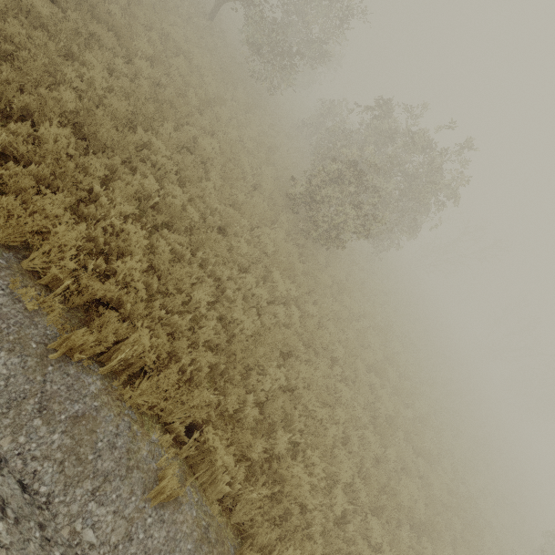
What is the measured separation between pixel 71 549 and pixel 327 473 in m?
4.95

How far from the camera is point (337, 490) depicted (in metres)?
5.96

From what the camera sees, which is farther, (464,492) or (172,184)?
(464,492)

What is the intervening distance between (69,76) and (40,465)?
6.88 m

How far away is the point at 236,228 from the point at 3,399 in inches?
242

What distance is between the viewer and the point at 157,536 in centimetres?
327

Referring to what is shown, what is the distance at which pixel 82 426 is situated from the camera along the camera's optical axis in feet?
10.6

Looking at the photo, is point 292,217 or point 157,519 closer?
point 157,519

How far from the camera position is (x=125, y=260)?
4439mm

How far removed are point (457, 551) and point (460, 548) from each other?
18 cm

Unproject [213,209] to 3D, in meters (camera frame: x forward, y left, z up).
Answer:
(8.16, 1.78, 1.92)

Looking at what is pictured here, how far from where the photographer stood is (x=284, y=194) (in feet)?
42.5

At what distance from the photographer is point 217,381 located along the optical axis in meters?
5.57

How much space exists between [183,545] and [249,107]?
17.0 m

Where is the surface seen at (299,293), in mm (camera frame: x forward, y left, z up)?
(9270, -707, -516)

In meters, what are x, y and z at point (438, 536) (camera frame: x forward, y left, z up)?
(8.95, -4.91, -7.85)

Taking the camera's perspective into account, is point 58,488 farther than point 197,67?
No

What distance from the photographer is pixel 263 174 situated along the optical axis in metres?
12.2

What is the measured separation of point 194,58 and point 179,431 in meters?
13.8

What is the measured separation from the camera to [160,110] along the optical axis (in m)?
8.04

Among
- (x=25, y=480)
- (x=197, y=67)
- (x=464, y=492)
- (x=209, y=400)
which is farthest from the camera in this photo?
(x=197, y=67)

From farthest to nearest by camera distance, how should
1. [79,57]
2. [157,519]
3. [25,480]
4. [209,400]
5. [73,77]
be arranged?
1. [79,57]
2. [73,77]
3. [209,400]
4. [157,519]
5. [25,480]

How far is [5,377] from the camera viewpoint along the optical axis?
116 inches
